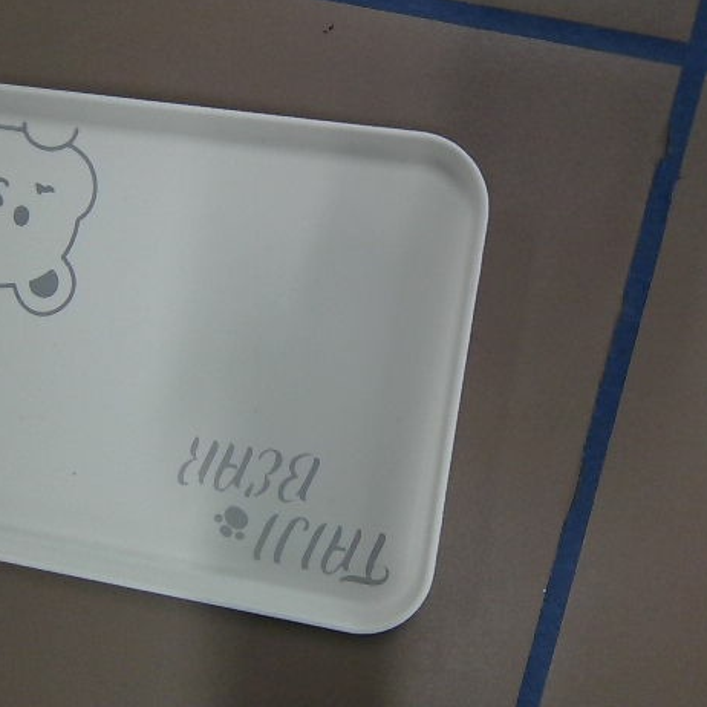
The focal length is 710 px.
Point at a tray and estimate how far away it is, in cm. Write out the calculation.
Position in the image: (170, 328)
Opposite edges: (128, 586), (184, 105)
Span in pixels = √((184 − 128)² + (586 − 105)²) = 484 px
Physical span ≈ 22.5 cm
Distance from the camera = focal length × physical span ÷ span in pixels = 710 × 22.5 ÷ 484 = 33.0 cm
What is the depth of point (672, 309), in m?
0.305
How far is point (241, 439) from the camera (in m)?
0.329
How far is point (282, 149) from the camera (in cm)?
32.1
